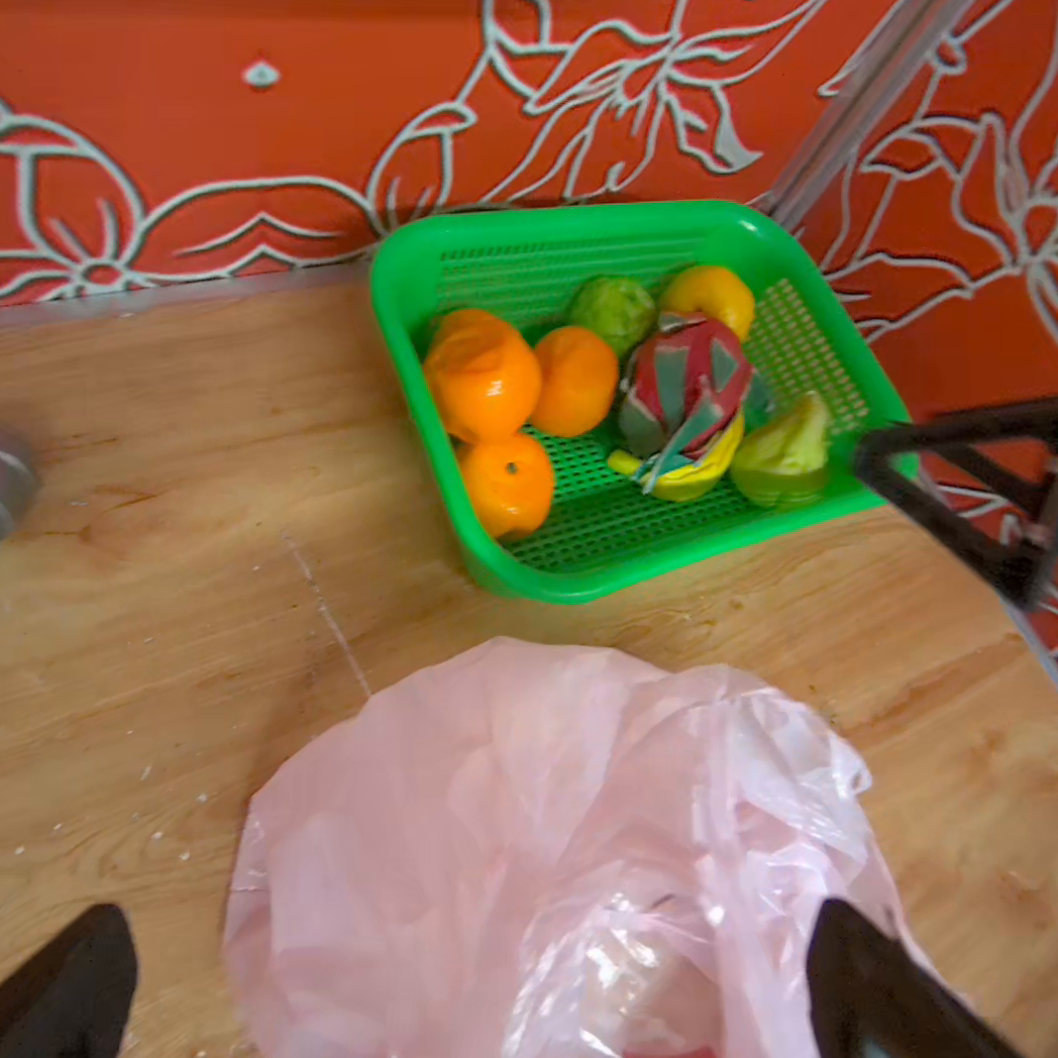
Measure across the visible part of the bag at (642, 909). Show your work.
Physical size ≈ 30.0 cm
Edges: (228, 909), (900, 909)
Size in pixels = 900 − 228 = 672 px
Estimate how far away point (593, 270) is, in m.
0.540
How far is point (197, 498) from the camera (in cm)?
44.1
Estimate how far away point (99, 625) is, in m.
0.395
